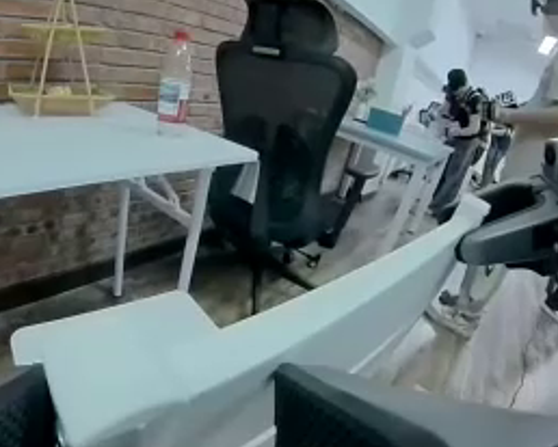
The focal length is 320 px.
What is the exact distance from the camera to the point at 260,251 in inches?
47.94

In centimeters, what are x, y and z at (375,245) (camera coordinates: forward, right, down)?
(240.8, 67.8, 15.2)

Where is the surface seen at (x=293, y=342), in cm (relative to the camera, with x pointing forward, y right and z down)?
(10.2, 0.5, 3.7)

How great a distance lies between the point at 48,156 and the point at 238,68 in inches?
30.16

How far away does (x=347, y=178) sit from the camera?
309.2 cm

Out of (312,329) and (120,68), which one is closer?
(312,329)

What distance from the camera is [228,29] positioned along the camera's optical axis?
48.64 inches

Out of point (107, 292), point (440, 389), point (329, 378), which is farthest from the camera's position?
point (440, 389)

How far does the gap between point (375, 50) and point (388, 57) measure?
0.173 metres

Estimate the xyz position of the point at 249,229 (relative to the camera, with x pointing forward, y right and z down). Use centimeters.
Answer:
(117.0, -10.0, 2.3)

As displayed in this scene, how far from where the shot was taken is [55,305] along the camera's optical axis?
1008mm

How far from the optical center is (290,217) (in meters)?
1.159

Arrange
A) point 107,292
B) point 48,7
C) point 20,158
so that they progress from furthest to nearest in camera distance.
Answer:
point 107,292 > point 48,7 > point 20,158

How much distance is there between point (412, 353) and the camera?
150.4cm

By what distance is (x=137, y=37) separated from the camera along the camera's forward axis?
917mm

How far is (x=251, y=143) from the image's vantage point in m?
1.117

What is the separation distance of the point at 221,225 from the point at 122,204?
0.392m

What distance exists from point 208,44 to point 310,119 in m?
0.574

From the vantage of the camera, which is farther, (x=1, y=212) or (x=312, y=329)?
(x=1, y=212)

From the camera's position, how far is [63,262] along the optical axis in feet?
3.420

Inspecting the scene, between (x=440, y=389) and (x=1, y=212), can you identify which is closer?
(x=1, y=212)

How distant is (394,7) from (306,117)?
2.060 m

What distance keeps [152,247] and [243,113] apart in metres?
0.752
